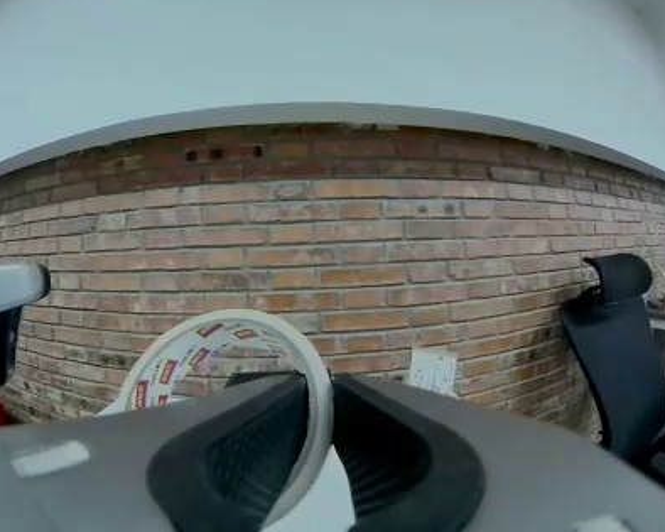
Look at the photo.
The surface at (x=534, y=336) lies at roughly 76 centimetres from the camera.
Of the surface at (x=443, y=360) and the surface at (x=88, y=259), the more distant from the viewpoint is the surface at (x=88, y=259).
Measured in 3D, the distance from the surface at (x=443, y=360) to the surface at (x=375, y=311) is 27 centimetres.
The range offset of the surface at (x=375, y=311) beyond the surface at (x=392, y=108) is 13 centimetres.
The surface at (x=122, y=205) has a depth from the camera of 64 centimetres.
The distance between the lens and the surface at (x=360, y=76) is 55 centimetres.
